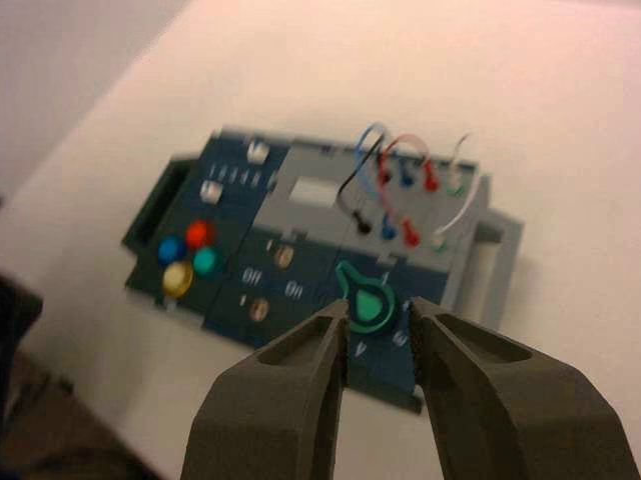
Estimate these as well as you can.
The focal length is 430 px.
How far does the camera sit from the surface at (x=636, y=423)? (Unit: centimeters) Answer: Estimated at 31.7 cm.
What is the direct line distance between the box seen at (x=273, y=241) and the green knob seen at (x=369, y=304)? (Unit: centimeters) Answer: Roughly 12.6 cm.
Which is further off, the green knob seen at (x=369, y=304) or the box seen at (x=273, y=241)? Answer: I think the box.
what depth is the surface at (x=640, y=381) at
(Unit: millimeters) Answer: The depth is 328 mm.
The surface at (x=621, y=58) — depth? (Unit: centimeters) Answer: I'd estimate 46.9 cm.
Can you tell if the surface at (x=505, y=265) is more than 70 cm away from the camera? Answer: no
